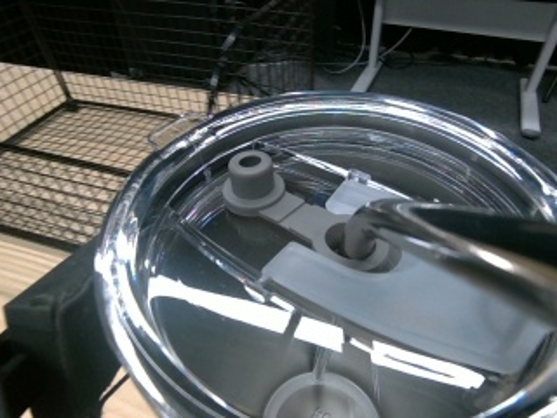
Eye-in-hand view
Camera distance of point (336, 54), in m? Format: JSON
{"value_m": 2.06}
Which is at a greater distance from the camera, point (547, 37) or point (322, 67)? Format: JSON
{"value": "point (322, 67)"}
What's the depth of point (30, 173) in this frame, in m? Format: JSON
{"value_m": 0.39}
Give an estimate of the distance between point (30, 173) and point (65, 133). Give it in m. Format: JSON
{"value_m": 0.08}
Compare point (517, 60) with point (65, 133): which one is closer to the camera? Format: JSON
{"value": "point (65, 133)"}
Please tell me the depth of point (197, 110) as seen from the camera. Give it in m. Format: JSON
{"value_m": 0.47}
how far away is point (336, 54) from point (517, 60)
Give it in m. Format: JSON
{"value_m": 0.97}
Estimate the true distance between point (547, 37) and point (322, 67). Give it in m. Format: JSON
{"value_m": 1.02}
